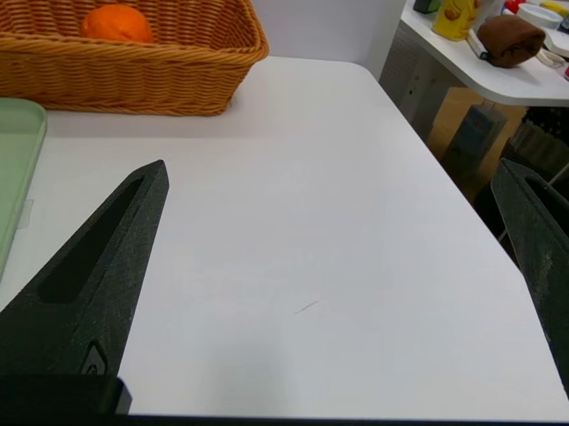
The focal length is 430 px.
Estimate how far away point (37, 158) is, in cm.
36.3
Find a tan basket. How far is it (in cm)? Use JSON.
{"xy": [2, 14], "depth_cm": 45.8}
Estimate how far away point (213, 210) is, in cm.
35.9
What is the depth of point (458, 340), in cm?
30.6
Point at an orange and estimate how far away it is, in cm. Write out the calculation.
Position in the image: (114, 22)
Edges: (83, 19), (149, 24)
Span in the image = √((149 − 83)² + (24 − 19)²) = 66 px
True span ≈ 6.1 cm
Distance = focal length × true span ÷ span in the image = 430 × 6.1 ÷ 66 = 39.7 cm
